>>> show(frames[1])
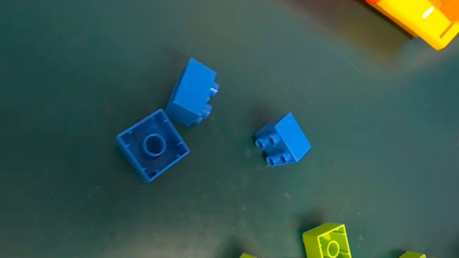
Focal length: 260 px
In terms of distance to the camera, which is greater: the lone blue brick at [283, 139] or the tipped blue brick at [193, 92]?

The lone blue brick.

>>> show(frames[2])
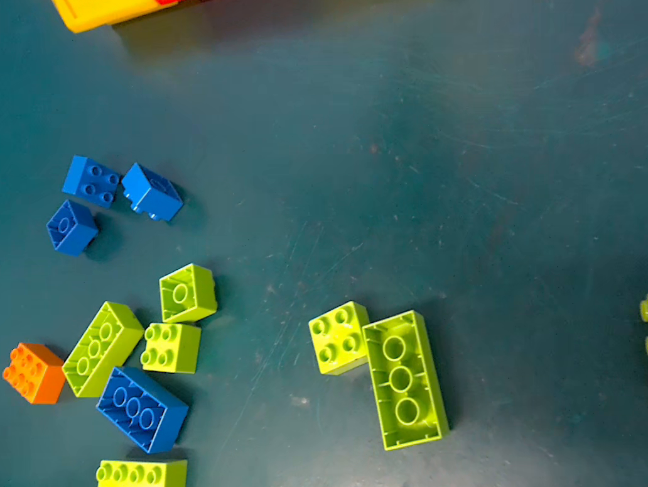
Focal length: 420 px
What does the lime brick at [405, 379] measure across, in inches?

Approx. 1.4 in.

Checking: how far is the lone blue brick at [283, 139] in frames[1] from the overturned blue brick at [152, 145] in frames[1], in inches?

Approx. 3.6 in.

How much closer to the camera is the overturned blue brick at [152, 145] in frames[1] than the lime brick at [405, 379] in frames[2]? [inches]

2.5 in.

